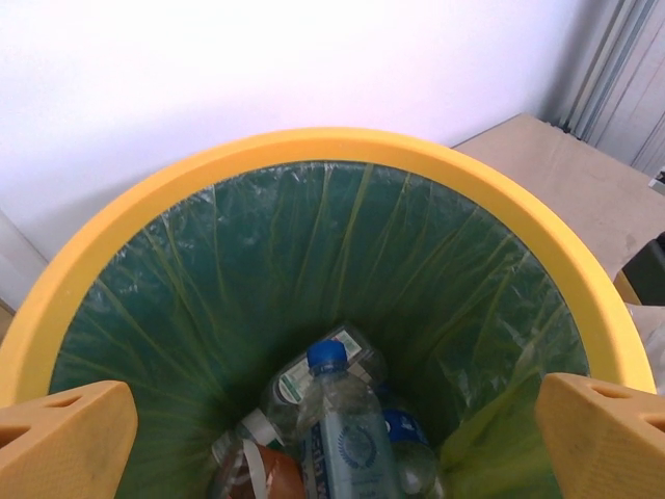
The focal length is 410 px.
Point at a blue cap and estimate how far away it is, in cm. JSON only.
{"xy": [328, 350], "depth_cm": 32.6}
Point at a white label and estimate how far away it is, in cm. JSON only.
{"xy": [294, 382], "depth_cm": 34.7}
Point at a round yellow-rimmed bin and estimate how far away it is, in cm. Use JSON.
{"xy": [31, 347], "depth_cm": 17.6}
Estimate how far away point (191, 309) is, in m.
0.284
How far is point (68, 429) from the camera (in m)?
0.074
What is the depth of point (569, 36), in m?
0.743
